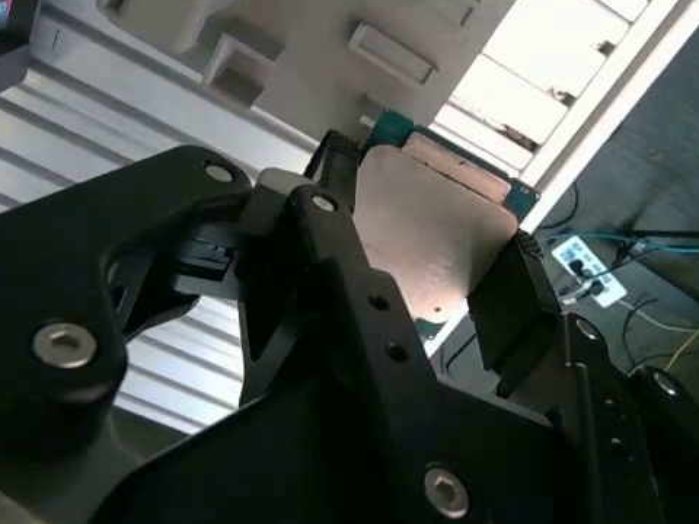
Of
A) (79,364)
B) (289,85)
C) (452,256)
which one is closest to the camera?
(79,364)

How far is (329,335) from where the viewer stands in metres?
0.086

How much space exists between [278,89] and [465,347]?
1.289 meters

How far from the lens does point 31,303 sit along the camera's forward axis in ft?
0.223

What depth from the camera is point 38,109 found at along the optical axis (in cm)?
41.5

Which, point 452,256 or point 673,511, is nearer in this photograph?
point 673,511

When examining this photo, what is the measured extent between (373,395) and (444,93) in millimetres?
334

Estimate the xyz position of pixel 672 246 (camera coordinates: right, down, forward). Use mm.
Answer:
(705, -33, 1212)

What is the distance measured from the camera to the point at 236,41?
0.333m

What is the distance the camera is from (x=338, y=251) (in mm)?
98

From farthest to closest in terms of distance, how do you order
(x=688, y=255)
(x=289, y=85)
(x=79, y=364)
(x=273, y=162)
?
(x=688, y=255), (x=273, y=162), (x=289, y=85), (x=79, y=364)

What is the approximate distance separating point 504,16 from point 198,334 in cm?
35.9

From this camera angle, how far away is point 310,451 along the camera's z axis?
0.072 meters

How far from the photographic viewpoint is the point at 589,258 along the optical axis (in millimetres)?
1360

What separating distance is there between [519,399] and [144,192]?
0.082m

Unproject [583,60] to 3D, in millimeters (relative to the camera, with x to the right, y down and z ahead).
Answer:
(153, -132, 361)

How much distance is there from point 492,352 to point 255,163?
31.7cm

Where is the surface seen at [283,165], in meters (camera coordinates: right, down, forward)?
(-0.048, -0.071, 0.422)

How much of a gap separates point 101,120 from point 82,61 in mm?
41

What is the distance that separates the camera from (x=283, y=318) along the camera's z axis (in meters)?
0.099

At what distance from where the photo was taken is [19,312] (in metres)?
0.066

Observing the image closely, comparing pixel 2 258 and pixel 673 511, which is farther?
pixel 673 511
